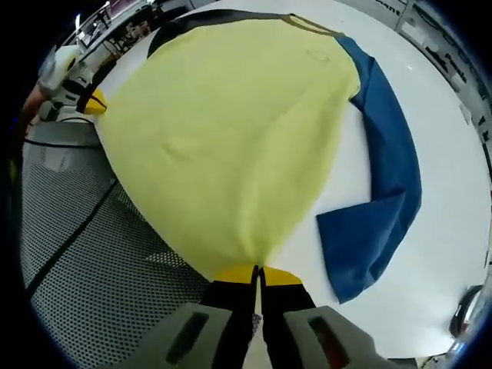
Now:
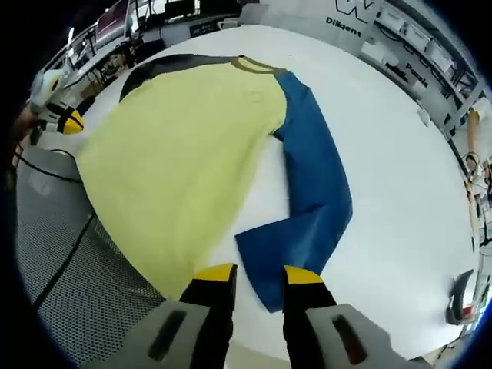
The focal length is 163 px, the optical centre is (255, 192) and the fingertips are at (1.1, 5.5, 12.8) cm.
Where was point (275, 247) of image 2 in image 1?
[363, 231]
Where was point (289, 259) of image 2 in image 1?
[372, 247]
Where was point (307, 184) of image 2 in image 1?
[390, 164]
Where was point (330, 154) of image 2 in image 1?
[405, 134]
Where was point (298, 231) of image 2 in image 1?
[384, 216]
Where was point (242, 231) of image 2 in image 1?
[325, 211]
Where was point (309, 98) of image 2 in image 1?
[376, 68]
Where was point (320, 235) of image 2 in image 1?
[397, 223]
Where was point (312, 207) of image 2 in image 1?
[396, 190]
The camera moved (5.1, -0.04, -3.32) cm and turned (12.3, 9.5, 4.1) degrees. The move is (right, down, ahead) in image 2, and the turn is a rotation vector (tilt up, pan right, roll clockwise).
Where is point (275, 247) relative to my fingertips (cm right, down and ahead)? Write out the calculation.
Same point in image 1: (363, 231)
Lens distortion: too large to triangulate
Depth by eye ≈ 14.4 cm
Right of the camera ≈ 1.9 cm
Down from the camera ≈ 5.1 cm
Offset = (right, down, depth) − fingertips = (1.9, 5.1, 14.4) − (1.1, 5.5, 12.8) = (0.8, -0.4, 1.6) cm
If I closed now, would that point be between the fingertips? no
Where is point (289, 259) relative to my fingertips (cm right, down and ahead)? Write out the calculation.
Same point in image 1: (372, 247)
Lens distortion: too large to triangulate
Depth by eye ≈ 13.8 cm
Right of the camera ≈ 3.1 cm
Down from the camera ≈ 6.2 cm
Offset = (right, down, depth) − fingertips = (3.1, 6.2, 13.8) − (1.1, 5.5, 12.8) = (2.0, 0.7, 1.0) cm
If I closed now, would that point be between the fingertips? maybe
